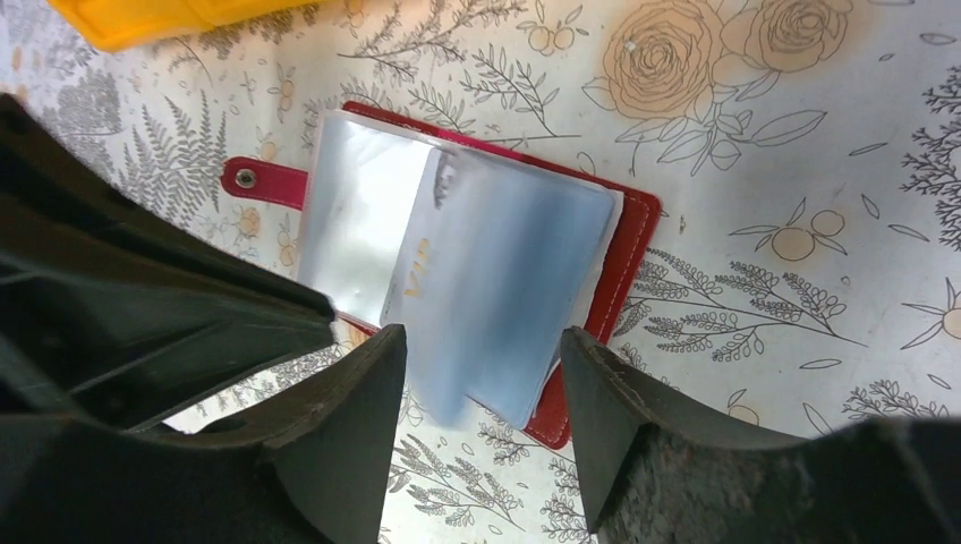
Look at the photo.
Q1. How far must you still advance to be level with the red folding card holder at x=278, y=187? Reply in plain English.
A1. The axial distance from the jaws to the red folding card holder is 4.6 inches.

Q2. Do I correct left or right to get aligned with the red folding card holder? Reply in plain English.
A2. The lateral correction needed for the red folding card holder is to the left.

